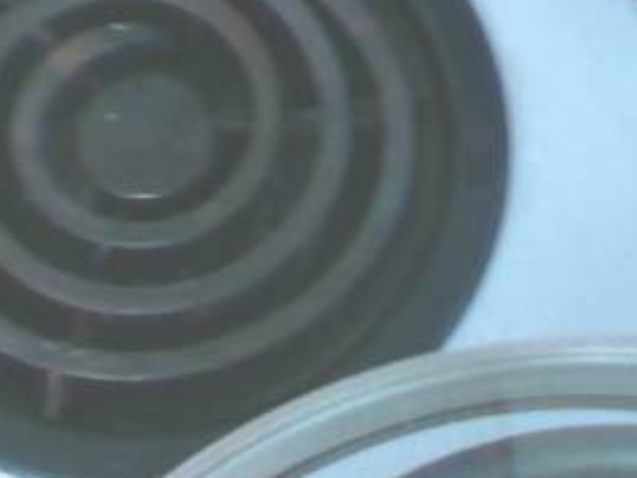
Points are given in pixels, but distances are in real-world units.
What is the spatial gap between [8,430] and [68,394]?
0.02 metres

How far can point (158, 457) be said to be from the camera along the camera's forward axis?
0.35 metres

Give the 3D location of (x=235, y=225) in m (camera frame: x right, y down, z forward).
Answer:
(-0.021, -0.003, 0.371)

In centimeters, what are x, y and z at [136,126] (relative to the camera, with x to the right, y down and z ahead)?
(-4.7, -2.9, 38.3)

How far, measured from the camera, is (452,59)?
0.39 meters

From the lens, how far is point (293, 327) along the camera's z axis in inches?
14.12

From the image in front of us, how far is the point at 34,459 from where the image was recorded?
0.36 metres

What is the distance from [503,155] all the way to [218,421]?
10.1 cm

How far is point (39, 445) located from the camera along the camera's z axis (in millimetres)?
358

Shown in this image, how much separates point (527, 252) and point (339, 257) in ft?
0.16

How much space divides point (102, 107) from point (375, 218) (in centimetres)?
7.8

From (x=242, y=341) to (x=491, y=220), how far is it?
0.236 feet

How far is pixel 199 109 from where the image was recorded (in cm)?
38.4

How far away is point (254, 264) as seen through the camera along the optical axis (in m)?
0.36

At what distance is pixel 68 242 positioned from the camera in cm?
37.6

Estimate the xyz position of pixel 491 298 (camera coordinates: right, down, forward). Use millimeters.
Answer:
(44, 15, 374)

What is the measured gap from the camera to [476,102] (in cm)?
38.6

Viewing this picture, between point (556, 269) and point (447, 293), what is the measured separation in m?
0.03
